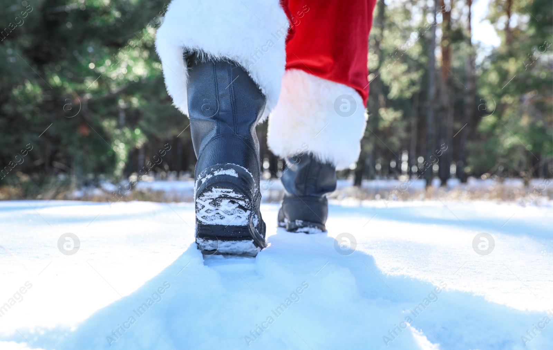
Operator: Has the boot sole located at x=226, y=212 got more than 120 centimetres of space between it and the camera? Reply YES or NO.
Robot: NO
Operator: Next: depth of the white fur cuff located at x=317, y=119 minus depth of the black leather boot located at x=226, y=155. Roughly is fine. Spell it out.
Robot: twenty-five centimetres
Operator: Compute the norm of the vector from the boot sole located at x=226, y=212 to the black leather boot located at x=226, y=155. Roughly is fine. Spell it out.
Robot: nine centimetres
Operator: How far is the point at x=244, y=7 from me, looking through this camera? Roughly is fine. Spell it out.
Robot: sixty-four centimetres
